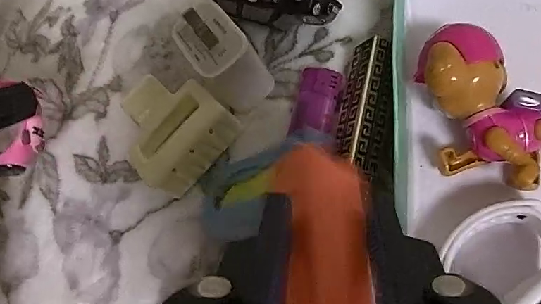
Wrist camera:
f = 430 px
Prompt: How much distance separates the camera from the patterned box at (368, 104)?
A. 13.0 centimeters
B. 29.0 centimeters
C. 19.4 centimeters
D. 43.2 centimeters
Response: C

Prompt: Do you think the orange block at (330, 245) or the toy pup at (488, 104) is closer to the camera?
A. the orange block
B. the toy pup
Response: A

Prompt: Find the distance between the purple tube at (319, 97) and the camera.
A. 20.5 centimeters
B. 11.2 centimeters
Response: A

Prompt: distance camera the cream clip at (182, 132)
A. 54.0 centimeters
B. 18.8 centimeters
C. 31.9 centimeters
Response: B

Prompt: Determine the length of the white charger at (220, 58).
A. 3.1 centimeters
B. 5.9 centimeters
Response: B

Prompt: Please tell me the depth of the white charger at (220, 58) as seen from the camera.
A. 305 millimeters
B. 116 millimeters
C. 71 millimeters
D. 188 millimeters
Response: D

